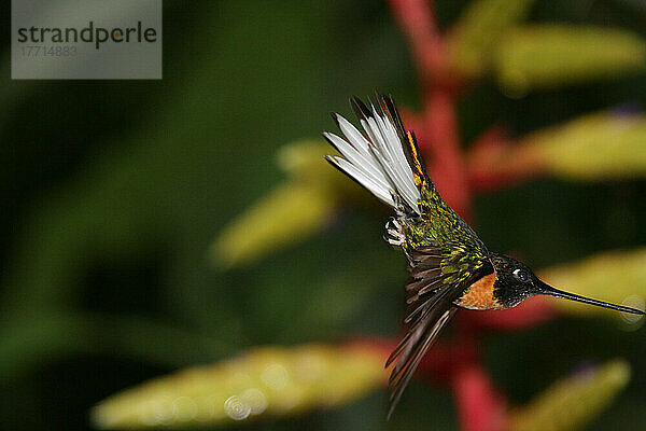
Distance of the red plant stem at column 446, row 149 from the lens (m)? The camera is 0.431 m from the red plant stem at column 446, row 149.
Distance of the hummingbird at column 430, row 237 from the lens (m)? The camera is 0.328 m from the hummingbird at column 430, row 237.
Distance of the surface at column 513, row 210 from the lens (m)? The camera is 0.570 m from the surface at column 513, row 210.
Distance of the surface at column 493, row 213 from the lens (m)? The camera is 0.563 m from the surface at column 493, row 213.
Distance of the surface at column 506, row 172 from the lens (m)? The camera is 0.449 m from the surface at column 506, row 172.
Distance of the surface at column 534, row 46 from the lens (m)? The camera is 0.455 m from the surface at column 534, row 46.
